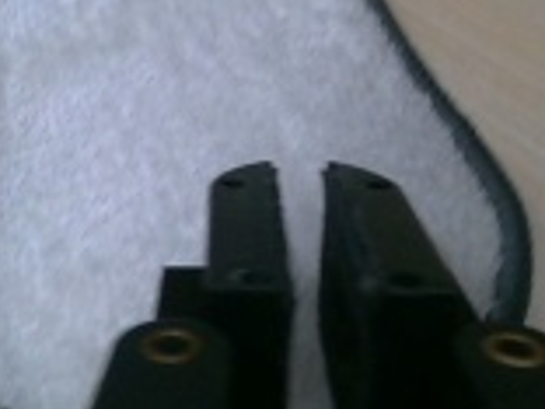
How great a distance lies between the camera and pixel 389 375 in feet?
0.249

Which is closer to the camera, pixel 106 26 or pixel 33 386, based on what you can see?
pixel 33 386

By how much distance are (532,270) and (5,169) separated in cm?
9.4

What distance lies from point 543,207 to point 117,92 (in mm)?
82

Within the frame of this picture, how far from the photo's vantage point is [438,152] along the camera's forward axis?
12.8 centimetres

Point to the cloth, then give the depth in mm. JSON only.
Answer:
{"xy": [183, 47], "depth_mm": 148}

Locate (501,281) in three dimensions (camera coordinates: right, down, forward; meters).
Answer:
(0.034, 0.011, 0.117)

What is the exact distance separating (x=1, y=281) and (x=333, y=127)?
0.200ft

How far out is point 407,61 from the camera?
0.472 ft

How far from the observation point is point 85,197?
0.125 m

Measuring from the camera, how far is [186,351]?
70mm

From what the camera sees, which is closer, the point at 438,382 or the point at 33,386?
the point at 438,382

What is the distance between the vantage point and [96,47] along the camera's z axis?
0.149 m

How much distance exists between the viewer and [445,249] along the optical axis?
115 mm

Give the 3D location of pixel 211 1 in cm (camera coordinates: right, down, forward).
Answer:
(-1.3, -4.2, 15.6)

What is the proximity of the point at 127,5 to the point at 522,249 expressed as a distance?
0.091 metres

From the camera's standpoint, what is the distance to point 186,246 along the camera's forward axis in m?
0.116
